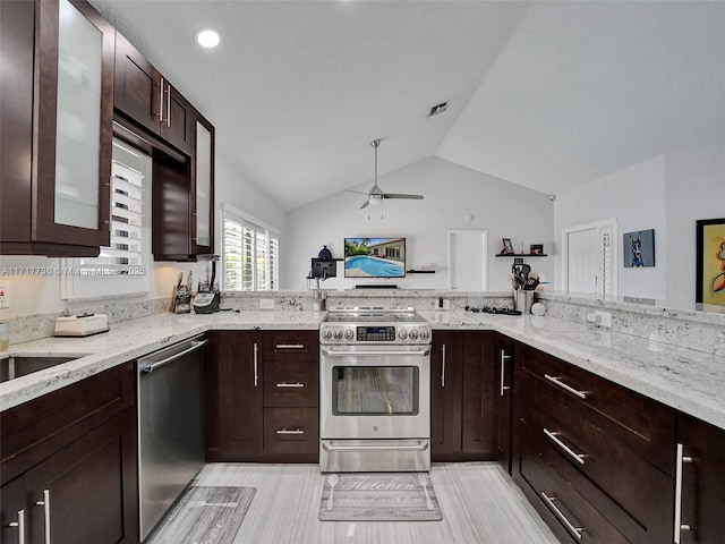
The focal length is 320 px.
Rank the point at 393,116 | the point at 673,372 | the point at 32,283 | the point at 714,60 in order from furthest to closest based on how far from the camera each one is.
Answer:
1. the point at 393,116
2. the point at 714,60
3. the point at 32,283
4. the point at 673,372

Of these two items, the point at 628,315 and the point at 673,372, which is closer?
the point at 673,372

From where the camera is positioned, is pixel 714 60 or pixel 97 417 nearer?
pixel 97 417

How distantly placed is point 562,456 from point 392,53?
2765mm

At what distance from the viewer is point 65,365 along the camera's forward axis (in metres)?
1.12

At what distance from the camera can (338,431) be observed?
2.03 meters

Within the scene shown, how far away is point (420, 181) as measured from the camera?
252 inches

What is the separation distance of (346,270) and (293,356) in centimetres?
432

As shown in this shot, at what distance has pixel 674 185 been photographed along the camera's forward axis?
12.2 ft

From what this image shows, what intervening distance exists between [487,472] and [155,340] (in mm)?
2065

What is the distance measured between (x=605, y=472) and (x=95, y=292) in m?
2.51

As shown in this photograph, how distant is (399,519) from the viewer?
5.44 feet

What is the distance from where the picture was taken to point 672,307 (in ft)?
4.95

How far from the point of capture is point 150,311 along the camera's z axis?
7.45 feet

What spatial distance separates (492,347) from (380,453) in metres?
0.97

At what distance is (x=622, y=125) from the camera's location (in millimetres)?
3590

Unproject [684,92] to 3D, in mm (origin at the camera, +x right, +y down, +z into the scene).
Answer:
(2918, -1625, 2926)

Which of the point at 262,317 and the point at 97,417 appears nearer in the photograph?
the point at 97,417

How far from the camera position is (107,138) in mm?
1408

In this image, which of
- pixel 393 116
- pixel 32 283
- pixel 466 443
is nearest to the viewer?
pixel 32 283

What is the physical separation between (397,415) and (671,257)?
3.85 metres

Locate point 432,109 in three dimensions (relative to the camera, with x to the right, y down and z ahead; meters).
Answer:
(0.85, -1.99, 3.95)

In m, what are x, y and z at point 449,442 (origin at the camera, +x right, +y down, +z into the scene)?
(0.56, 1.09, 2.07)
